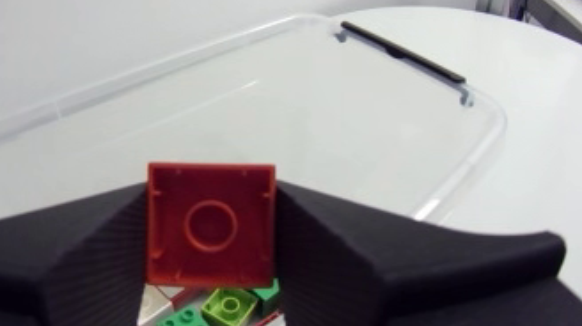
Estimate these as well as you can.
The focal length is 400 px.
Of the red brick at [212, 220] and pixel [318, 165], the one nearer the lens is the red brick at [212, 220].
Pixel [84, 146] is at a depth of 9.0 inches.
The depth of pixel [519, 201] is 16.1 inches.
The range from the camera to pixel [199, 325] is 10.6 inches.
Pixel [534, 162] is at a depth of 18.0 inches.
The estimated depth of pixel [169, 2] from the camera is 19.6 inches.
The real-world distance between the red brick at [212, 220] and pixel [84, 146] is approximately 6.8 inches.
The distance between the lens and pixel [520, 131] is 19.7 inches.
